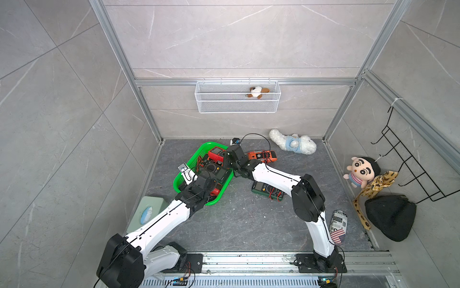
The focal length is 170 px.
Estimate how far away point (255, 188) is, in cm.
95.7
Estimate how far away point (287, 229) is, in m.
0.845
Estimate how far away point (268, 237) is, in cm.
81.9
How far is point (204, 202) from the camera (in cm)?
62.3
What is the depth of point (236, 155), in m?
0.716
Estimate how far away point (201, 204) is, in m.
0.610
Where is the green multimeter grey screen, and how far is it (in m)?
(217, 171), 0.957 m
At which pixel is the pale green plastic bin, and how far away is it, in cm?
(149, 207), 83.9 cm
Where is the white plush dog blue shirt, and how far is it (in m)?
(286, 142), 1.097 m
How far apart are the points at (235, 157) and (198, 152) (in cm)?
38.4
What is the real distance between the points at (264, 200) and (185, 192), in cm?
47.7
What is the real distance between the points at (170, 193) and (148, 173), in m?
0.258
